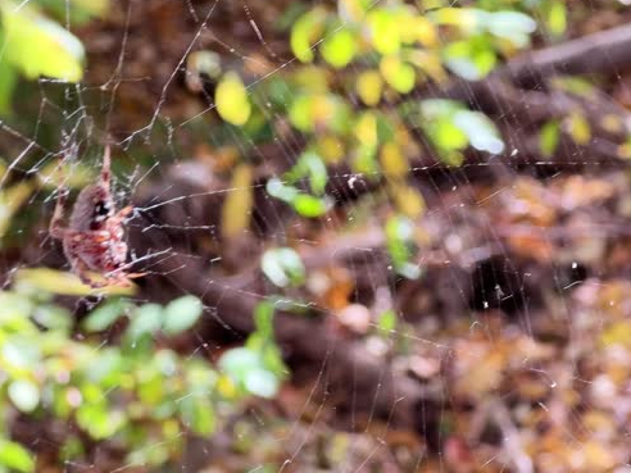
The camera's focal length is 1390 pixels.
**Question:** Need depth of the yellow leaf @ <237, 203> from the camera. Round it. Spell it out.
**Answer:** sixty-six centimetres

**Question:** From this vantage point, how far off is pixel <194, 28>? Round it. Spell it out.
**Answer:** eighty-seven centimetres

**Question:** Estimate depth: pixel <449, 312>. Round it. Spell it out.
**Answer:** eighty-three centimetres

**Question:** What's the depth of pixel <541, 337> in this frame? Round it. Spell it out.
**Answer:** eighty-two centimetres

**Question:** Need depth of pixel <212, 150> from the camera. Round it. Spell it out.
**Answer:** seventy-five centimetres

